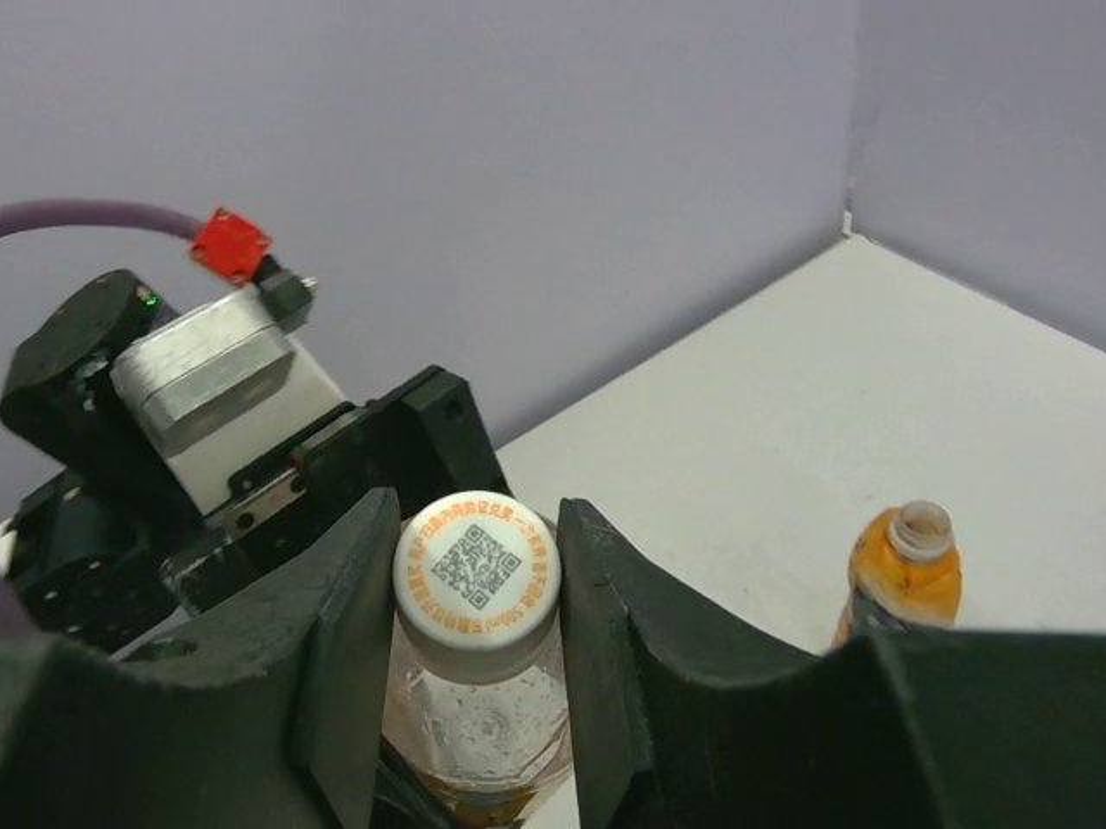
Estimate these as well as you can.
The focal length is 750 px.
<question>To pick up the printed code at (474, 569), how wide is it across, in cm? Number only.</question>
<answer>1.0</answer>
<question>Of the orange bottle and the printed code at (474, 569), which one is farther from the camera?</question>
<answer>orange bottle</answer>
